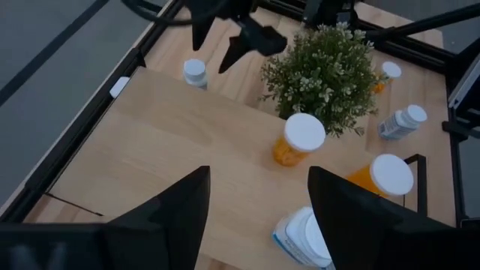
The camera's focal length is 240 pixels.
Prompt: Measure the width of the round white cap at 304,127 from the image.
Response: About 1.7 inches

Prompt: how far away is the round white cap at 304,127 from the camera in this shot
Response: About 10.5 inches

